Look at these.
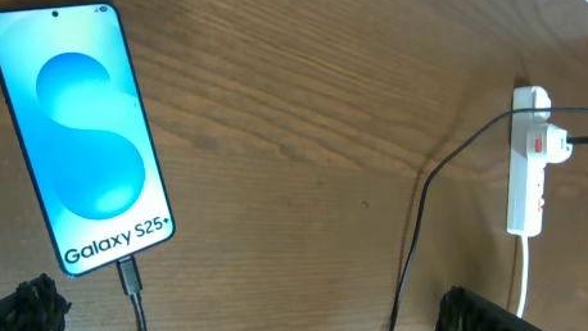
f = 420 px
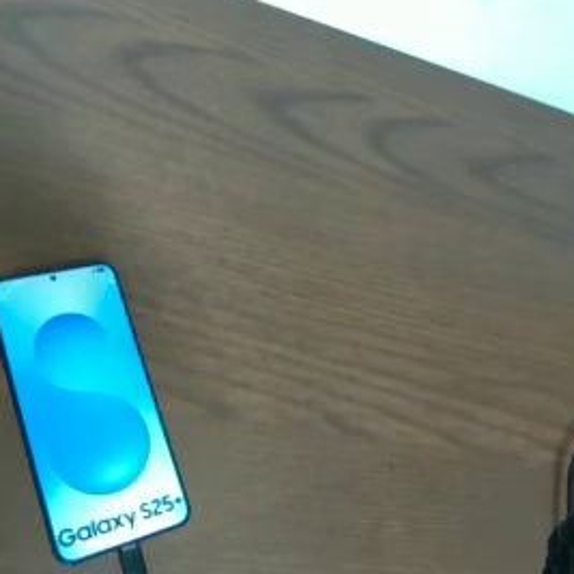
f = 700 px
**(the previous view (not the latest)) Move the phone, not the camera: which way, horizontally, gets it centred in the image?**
right

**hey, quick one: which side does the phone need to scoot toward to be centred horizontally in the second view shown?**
right

